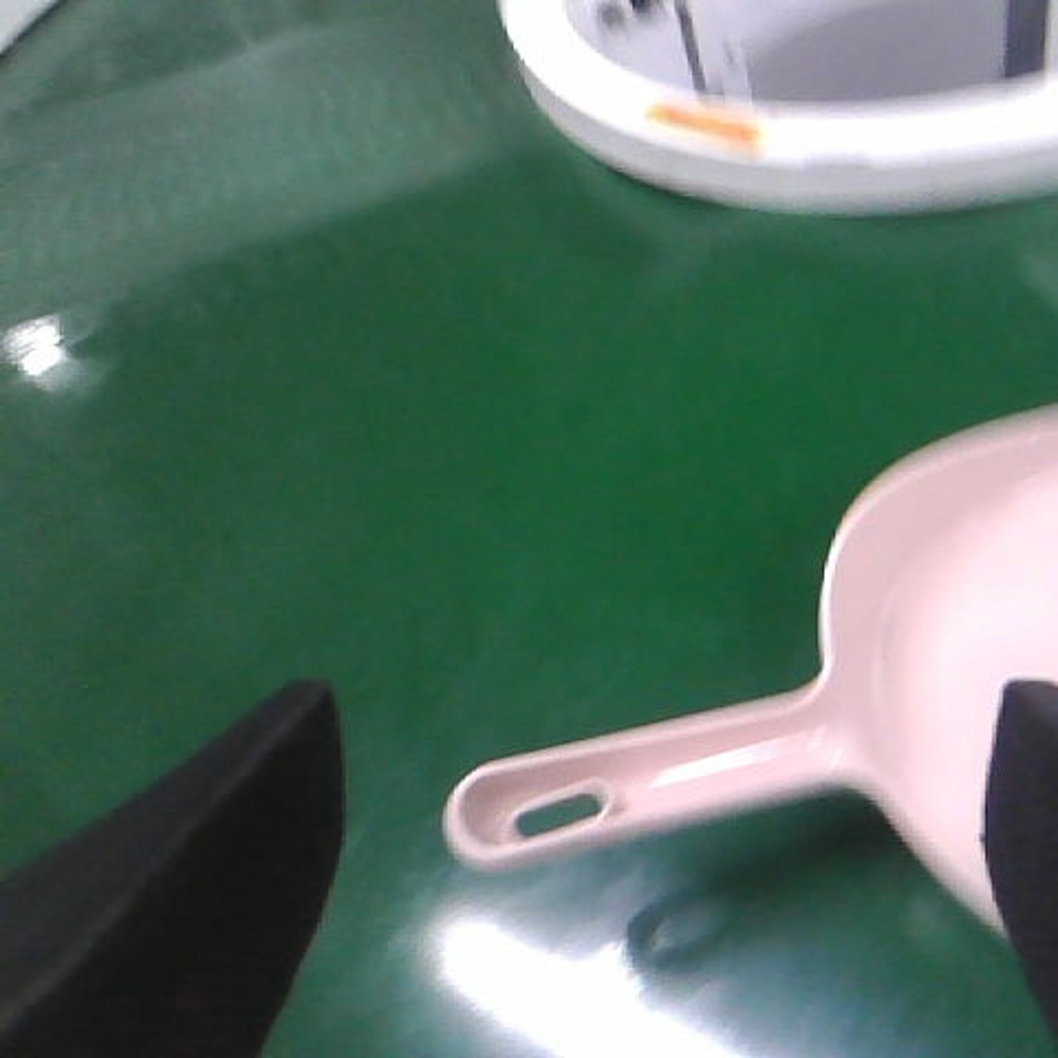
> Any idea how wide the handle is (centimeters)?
~3.1 cm
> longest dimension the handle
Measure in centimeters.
~12.2 cm
